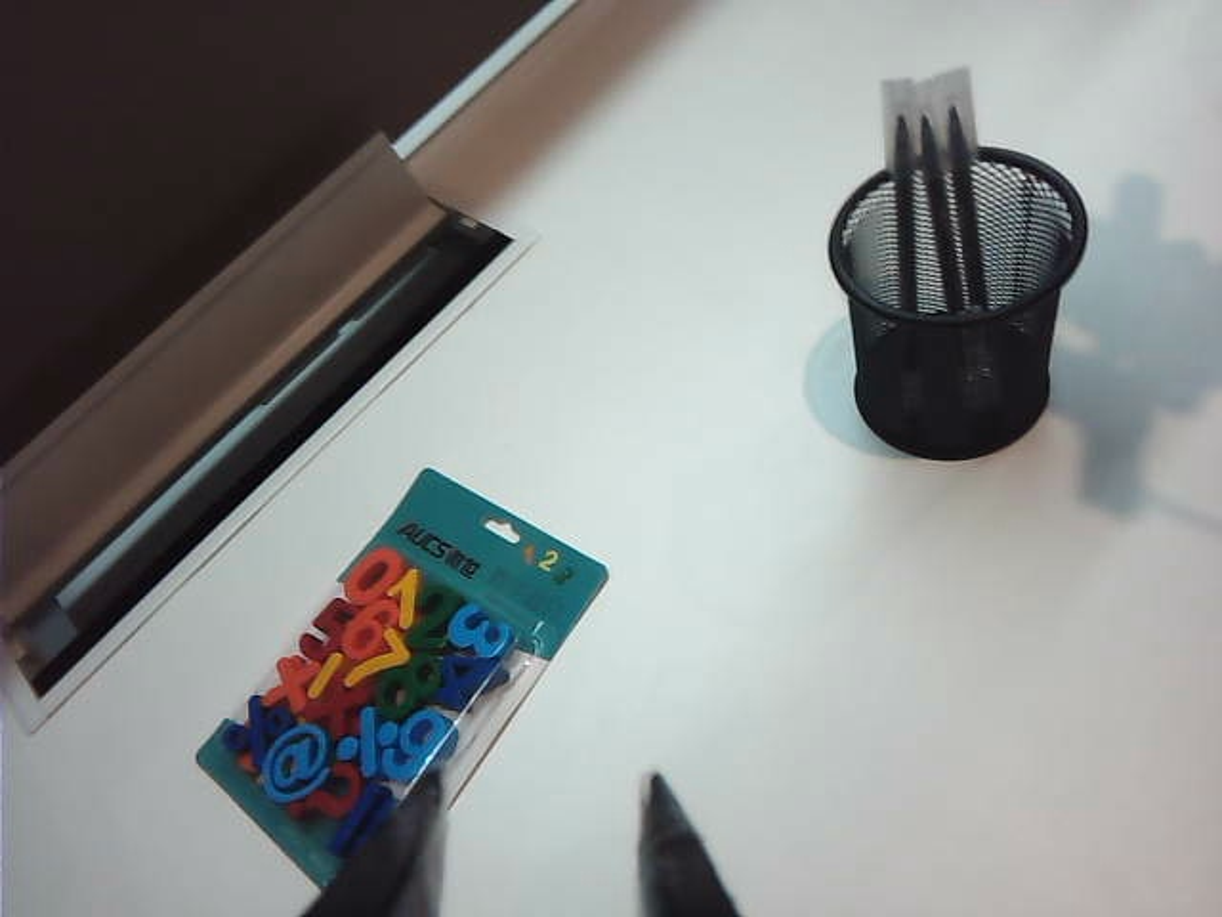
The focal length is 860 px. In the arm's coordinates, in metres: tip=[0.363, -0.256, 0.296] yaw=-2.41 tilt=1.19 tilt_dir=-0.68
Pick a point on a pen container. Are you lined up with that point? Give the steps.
Pen container: at (951, 373)
Where the gripper would land if it went straight down: below the image
Gap right in the image: about 0.073 m
Gap up in the image: about 0.205 m
Image right, in the arm's axes = (cos(yaw), sin(yaw)) = (cos(-2.41), sin(-2.41)) = (-0.744, -0.668)
Image up, in the arm's axes = (-sin(yaw), cos(yaw)) = (0.668, -0.744)
Move = gap right * image right + gap up * image up = 0.073 * (-0.744, -0.668) + 0.205 * (0.668, -0.744) = (0.083, -0.201) m
New position = tip + move = (0.363, -0.256) + (0.083, -0.201) = (0.446, -0.457) m
Distance to move = sqrt(0.083^2 + (-0.201)^2) = 0.217 m
Lined up (within 0.02 m)? 0.217 >= 0.02, so no
